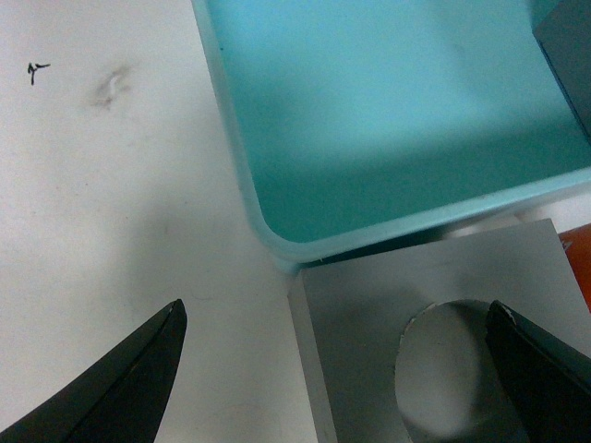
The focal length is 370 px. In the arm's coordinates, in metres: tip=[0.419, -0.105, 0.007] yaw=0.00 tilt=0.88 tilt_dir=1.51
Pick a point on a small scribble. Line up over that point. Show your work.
Small scribble: pixel (35, 66)
Spot straight below the gripper: (320, 310)
Gap right in the picture ≈ -0.159 m
Gap up in the picture ≈ 0.147 m
Picture right, in the arm's axes = (cos(yaw), sin(yaw)) = (cos(0.00), sin(0.00)) = (1.000, 0.000)
Picture up, in the arm's axes = (-sin(yaw), cos(yaw)) = (0.000, 1.000)
Move = gap right × picture right + gap up × picture up = -0.159 × (1.000, 0.000) + 0.147 × (0.000, 1.000) = (-0.159, 0.147) m
Target = tip + move = (0.419, -0.105) + (-0.159, 0.147) = (0.260, 0.042) m
Distance to move = √((-0.159)² + 0.147²) = 0.217 m
Already lined up (within 0.02 m)? 0.217 ≥ 0.02, so no
